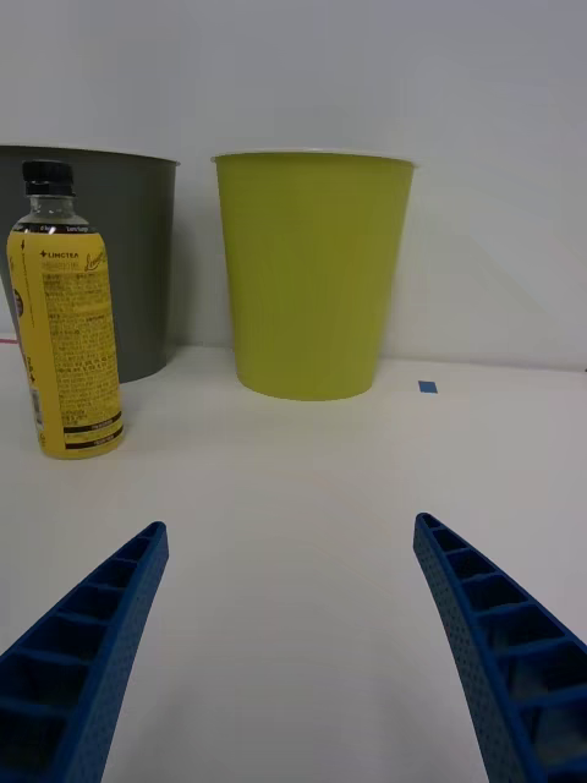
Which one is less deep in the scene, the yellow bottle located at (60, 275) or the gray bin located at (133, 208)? It looks like the yellow bottle is nearer.
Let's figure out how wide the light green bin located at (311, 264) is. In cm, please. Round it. 16 cm wide.
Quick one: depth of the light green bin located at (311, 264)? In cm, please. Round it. 43 cm.
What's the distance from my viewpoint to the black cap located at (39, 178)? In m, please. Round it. About 0.30 m from the camera.
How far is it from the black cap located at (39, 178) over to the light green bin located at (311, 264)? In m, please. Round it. Close to 0.22 m.
